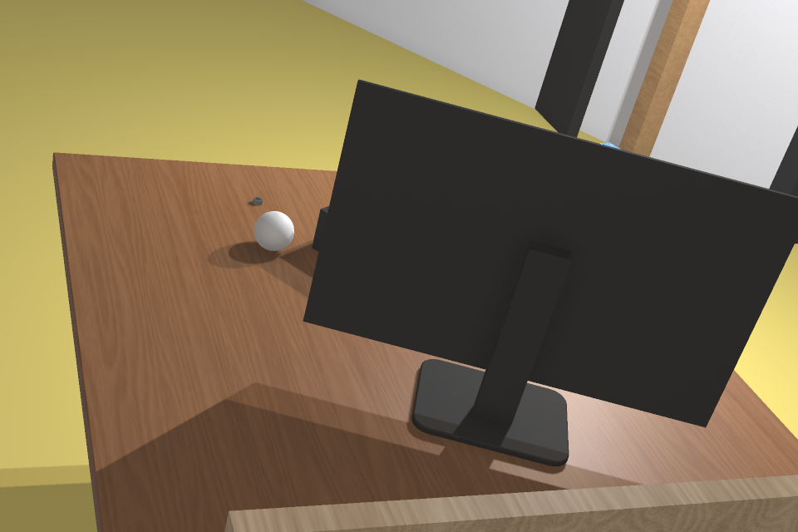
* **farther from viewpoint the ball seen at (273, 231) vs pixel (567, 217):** the ball seen at (273, 231)
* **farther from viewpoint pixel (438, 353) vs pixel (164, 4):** pixel (164, 4)
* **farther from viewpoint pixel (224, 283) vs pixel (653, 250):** pixel (224, 283)
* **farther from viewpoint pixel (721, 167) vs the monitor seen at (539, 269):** pixel (721, 167)
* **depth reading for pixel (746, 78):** 13 ft
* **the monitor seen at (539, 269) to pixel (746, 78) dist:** 10 ft
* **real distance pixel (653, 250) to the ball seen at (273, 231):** 2 ft
